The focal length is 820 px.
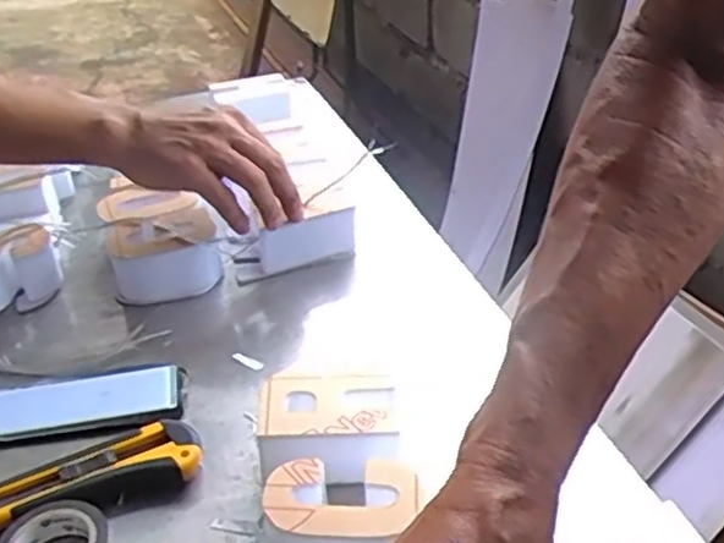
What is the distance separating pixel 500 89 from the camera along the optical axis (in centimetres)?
194.7

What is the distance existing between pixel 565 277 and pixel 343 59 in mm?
2236

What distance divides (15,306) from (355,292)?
0.922ft

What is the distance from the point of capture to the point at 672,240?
359 millimetres

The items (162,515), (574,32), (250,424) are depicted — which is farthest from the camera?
(574,32)

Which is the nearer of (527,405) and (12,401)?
(527,405)

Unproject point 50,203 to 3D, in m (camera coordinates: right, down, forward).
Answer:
(-0.275, -0.060, 0.719)

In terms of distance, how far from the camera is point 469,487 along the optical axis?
30.1cm

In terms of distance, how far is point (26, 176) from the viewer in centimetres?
71.6

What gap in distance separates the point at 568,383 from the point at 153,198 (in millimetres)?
462

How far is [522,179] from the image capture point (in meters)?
1.73

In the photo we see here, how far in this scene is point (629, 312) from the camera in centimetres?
34.6

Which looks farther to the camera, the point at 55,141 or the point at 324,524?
the point at 55,141

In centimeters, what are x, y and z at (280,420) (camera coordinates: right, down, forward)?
(-4.7, 8.6, 47.4)

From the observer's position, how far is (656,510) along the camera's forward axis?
0.45m

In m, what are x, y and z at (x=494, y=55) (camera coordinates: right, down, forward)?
(0.311, -0.507, 1.955)

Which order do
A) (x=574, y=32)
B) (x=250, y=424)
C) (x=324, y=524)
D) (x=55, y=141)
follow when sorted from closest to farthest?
1. (x=324, y=524)
2. (x=250, y=424)
3. (x=55, y=141)
4. (x=574, y=32)

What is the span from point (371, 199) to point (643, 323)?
0.36 meters

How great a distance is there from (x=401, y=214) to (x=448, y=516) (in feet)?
1.43

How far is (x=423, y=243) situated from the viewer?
0.73 m

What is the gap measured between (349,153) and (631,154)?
1.739 feet

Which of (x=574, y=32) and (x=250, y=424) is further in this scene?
(x=574, y=32)

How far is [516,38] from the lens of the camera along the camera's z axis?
74.37 inches
